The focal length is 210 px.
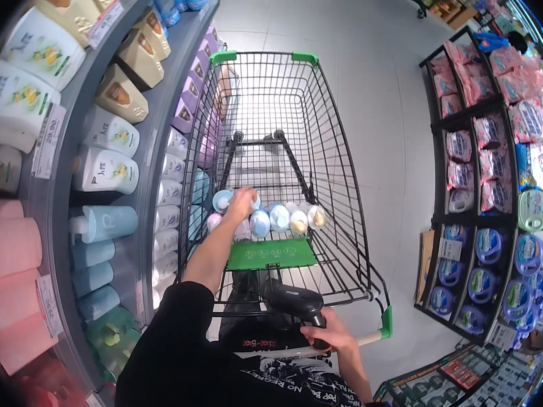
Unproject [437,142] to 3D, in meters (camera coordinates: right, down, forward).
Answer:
(1.391, -0.520, 1.285)

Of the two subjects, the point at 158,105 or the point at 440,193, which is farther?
the point at 440,193

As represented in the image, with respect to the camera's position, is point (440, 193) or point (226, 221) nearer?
point (226, 221)

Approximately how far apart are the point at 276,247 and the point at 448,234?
1423 millimetres

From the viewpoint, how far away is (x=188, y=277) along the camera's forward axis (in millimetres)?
311

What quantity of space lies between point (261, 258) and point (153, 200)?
13.83 inches

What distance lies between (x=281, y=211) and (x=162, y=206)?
40.2 centimetres

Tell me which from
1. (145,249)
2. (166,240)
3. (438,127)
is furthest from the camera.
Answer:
(438,127)

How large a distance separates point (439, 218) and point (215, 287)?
172.8 cm

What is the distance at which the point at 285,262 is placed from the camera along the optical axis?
578 millimetres

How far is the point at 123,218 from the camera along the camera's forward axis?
0.397 m

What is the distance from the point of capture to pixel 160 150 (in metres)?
0.495

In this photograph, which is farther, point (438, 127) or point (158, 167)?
point (438, 127)

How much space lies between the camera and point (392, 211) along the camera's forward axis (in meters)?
1.329

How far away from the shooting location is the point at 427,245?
130.3 cm

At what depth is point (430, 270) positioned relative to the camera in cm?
125.2

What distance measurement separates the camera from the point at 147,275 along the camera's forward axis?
481 mm

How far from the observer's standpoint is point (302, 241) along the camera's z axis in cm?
69.6

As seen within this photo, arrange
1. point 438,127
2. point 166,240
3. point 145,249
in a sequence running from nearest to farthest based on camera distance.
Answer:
point 145,249, point 166,240, point 438,127

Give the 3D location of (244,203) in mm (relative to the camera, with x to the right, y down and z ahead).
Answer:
(-76, -1, 576)

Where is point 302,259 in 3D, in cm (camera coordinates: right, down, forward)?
(9.0, 16.3, 58.6)

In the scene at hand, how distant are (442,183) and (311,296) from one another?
1.623 metres

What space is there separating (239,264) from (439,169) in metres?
1.692
